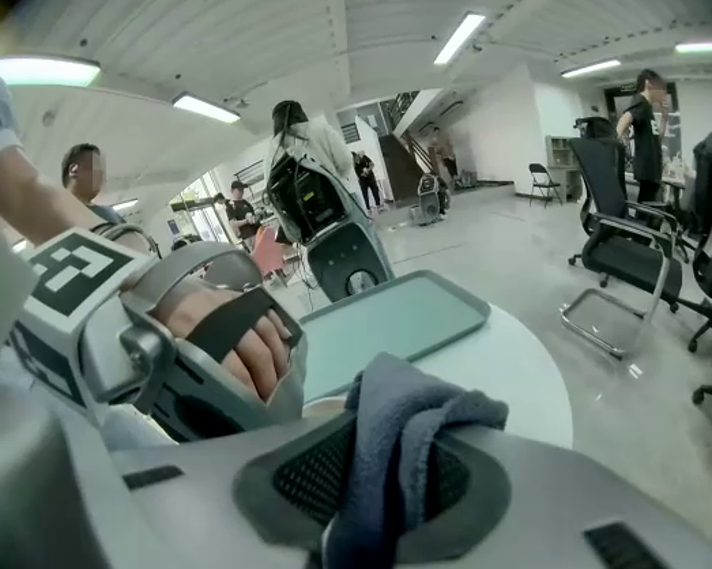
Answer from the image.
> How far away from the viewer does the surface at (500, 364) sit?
198 millimeters
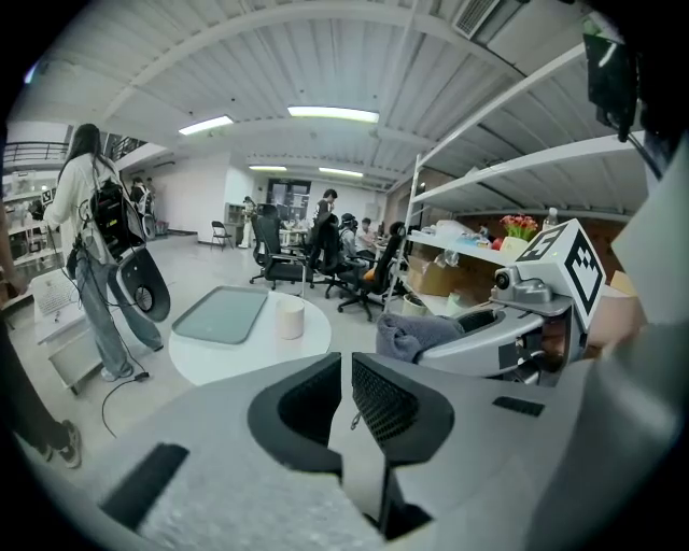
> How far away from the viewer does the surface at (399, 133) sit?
2199 millimeters
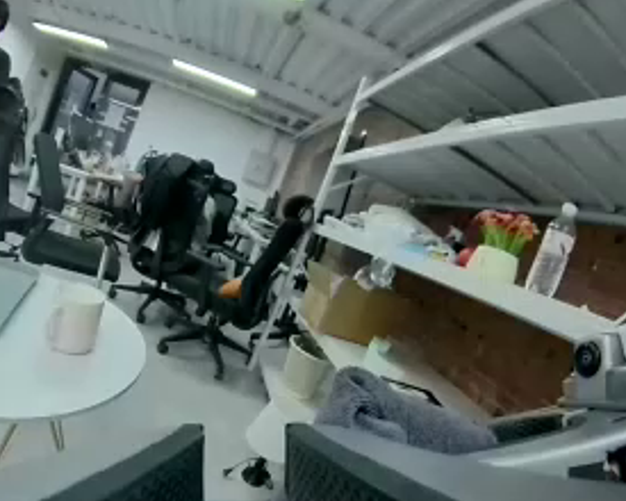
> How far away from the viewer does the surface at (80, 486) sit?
52 millimeters
